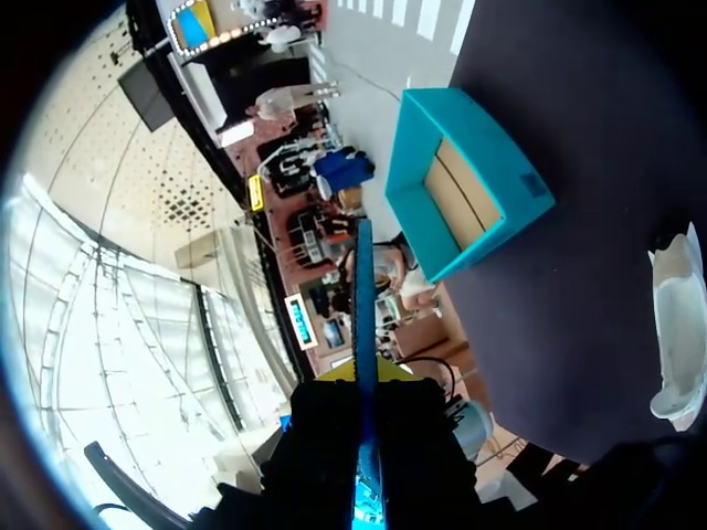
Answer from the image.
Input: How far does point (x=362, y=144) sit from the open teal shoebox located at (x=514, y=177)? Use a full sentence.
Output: Between the open teal shoebox located at (x=514, y=177) and point (x=362, y=144), the distance is 3.55 metres.
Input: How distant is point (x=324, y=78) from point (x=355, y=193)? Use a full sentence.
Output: The distance from point (x=355, y=193) to point (x=324, y=78) is 2.68 metres.
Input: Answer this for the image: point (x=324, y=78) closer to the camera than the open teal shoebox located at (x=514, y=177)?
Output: no
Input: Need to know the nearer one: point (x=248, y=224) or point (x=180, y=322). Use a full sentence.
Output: Of point (x=248, y=224) and point (x=180, y=322), the one in front from the camera's view is point (x=180, y=322).
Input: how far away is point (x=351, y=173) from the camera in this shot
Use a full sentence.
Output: The distance between the lens and point (x=351, y=173) is 3.22 metres.
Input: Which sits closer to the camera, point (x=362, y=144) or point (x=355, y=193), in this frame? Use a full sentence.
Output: Between point (x=362, y=144) and point (x=355, y=193), the one closer to the camera is point (x=362, y=144).
